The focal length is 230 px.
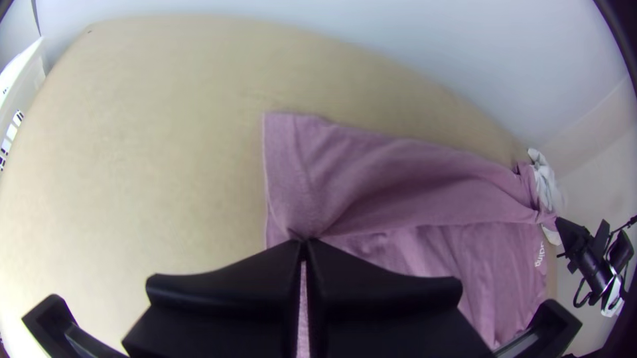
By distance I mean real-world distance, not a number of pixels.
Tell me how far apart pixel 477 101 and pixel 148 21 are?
0.731 meters

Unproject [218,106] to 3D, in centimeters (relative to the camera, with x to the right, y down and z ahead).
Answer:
(-6.8, -6.2, 16.9)

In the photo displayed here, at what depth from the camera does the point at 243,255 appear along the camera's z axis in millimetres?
136

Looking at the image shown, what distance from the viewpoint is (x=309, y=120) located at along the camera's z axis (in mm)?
187

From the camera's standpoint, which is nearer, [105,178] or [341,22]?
[105,178]

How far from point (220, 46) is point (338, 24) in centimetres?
24.4

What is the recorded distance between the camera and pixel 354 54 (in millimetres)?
257

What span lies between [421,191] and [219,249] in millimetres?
183

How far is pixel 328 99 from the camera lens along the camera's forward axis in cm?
20.7

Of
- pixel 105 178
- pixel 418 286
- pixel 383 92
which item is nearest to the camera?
pixel 418 286

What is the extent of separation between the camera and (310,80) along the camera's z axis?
0.210 m

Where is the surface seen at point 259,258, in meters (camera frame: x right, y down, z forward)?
(-0.015, 0.026, 0.075)

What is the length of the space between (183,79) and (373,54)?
25.0cm

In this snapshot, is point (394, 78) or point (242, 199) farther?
point (394, 78)

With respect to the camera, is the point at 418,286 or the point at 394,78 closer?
the point at 418,286

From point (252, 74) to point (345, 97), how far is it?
93mm

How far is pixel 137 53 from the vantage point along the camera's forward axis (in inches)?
6.47

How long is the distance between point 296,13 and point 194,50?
225 mm

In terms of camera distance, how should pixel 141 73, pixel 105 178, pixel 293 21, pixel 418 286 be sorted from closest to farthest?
pixel 418 286 < pixel 105 178 < pixel 141 73 < pixel 293 21

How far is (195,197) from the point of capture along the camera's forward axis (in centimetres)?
14.0

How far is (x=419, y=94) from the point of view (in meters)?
0.272

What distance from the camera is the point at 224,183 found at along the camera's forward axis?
14.9 centimetres

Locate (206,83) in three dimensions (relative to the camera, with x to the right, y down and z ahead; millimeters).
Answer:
(-84, -87, 174)
